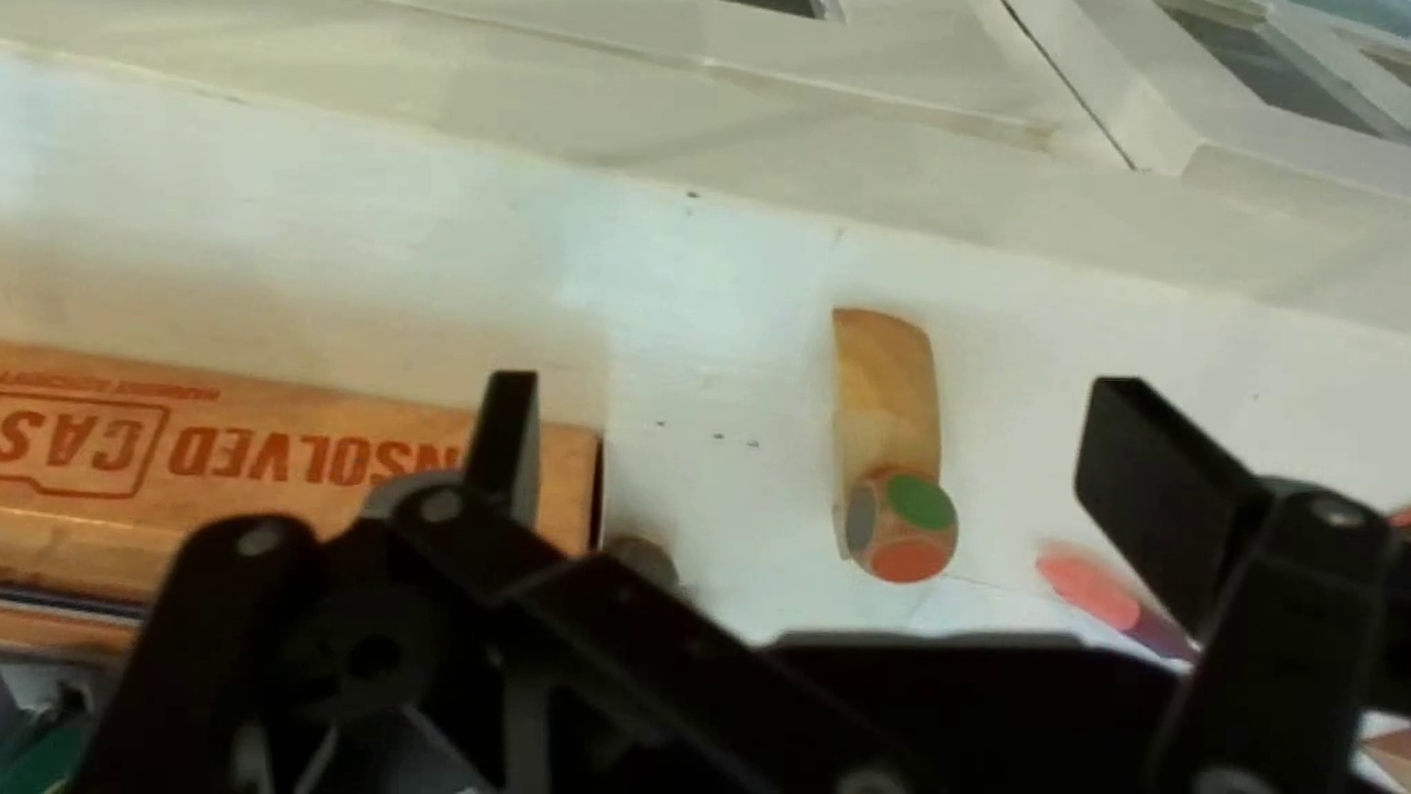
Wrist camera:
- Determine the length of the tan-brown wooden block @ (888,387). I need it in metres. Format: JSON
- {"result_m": 0.062}
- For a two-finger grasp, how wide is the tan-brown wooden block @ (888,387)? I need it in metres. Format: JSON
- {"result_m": 0.024}
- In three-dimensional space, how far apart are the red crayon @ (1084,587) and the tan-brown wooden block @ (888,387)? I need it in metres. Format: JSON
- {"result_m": 0.111}
